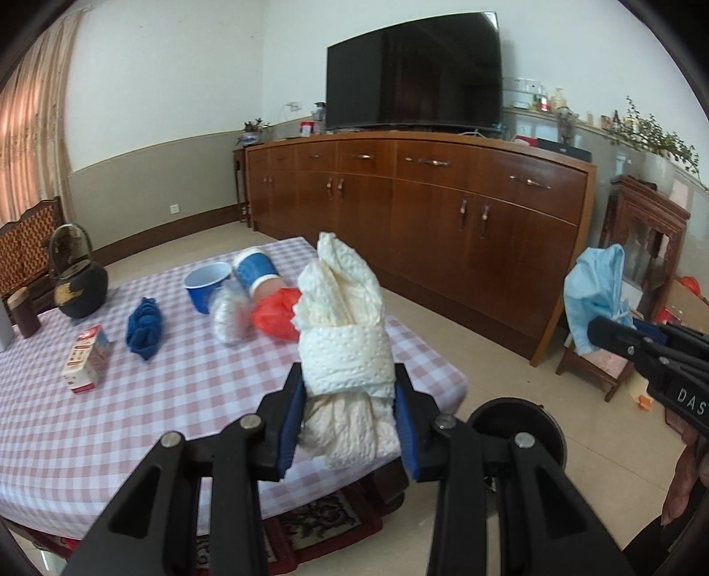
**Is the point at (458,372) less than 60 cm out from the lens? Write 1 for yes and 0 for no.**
1

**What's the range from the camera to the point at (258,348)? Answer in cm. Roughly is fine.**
31

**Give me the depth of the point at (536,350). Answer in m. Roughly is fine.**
0.83

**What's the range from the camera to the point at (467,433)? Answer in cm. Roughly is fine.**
7

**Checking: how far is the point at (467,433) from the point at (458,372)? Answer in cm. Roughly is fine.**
22

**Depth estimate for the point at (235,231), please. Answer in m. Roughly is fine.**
2.32

